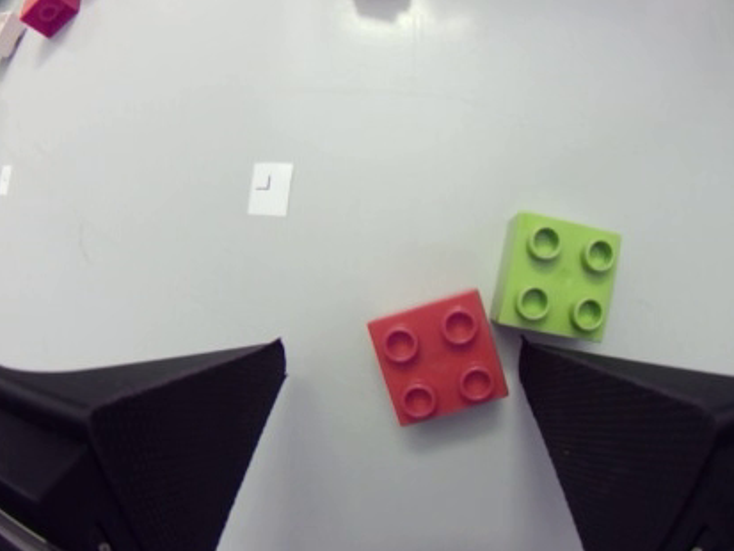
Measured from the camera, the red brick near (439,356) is 10.4 cm away.
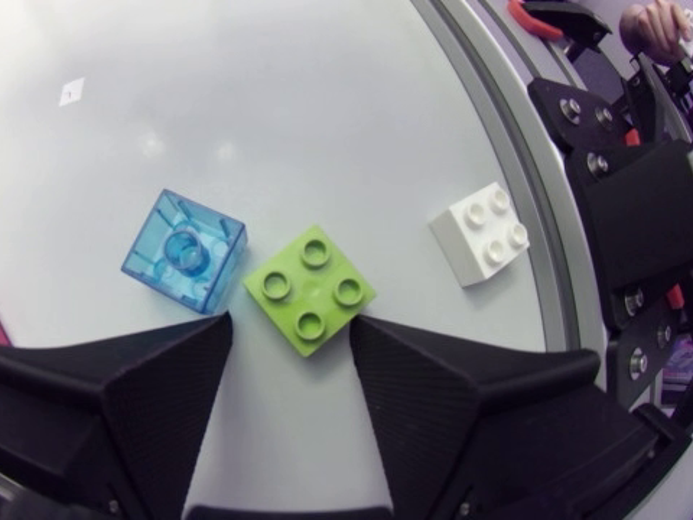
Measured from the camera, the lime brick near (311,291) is 10.1 cm away.
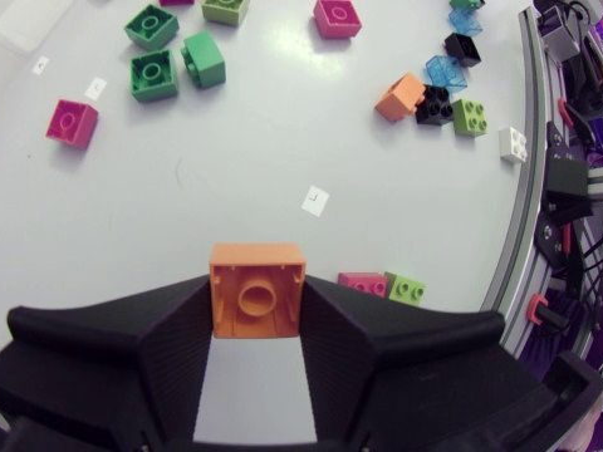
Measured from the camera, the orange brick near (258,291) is 10.0 cm away.
